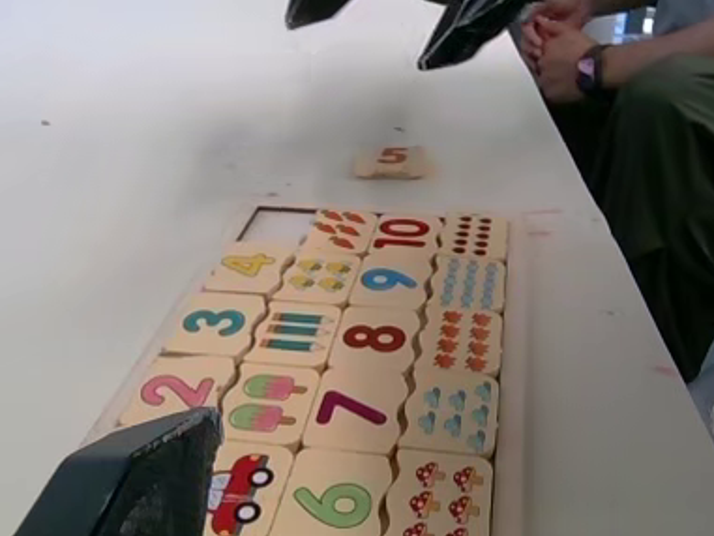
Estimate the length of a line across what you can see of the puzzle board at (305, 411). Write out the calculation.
Actual size ≈ 13.0 cm
Edges: (108, 406), (522, 418)
Size in pixels = sqrt((522 - 108)^2 + (418 - 406)^2) = 414 px
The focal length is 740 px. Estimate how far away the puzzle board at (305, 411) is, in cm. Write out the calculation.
Depth = focal length * actual size / size in pixels = 740 * 13.0 / 414 = 23.2 cm
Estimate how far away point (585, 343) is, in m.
0.27
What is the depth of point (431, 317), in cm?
26.8
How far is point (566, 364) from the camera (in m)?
0.26
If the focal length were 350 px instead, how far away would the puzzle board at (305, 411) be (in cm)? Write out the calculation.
Depth = focal length * actual size / size in pixels = 350 * 13.0 / 414 = 11.0 cm
